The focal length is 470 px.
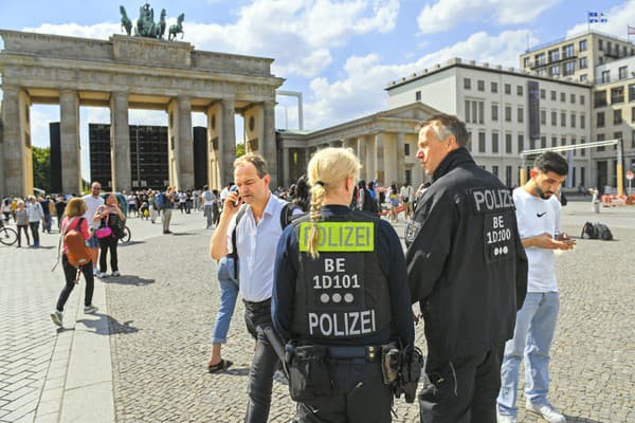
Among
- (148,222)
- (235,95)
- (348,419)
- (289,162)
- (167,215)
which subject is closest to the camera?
(348,419)

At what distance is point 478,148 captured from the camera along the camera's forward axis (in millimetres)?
62312

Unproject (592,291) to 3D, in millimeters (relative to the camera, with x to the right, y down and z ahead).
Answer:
(4461, 1298, 7566)

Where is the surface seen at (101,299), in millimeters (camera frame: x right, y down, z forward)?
(-3659, 1494, 7875)

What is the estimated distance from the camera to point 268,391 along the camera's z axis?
2.86 metres

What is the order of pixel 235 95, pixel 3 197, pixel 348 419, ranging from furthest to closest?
1. pixel 235 95
2. pixel 3 197
3. pixel 348 419

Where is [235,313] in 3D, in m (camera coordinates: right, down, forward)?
(-1.20, 1.49, 6.80)

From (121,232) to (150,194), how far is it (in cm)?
2369

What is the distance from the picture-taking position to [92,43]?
151ft

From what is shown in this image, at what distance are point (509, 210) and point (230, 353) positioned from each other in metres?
3.57

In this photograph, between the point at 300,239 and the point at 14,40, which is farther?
the point at 14,40

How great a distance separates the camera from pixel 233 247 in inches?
144

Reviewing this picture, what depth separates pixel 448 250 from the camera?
7.30 feet

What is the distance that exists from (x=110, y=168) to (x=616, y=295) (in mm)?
55329

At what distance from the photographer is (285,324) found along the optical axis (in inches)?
88.2

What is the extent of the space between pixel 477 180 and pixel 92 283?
6.48 m

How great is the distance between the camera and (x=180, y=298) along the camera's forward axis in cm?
775

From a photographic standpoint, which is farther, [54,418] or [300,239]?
[54,418]

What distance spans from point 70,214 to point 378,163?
47.5 m

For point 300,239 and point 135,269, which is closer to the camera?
point 300,239

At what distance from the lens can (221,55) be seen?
172 ft

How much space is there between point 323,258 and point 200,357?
342 cm

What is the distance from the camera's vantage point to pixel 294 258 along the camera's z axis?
215 cm
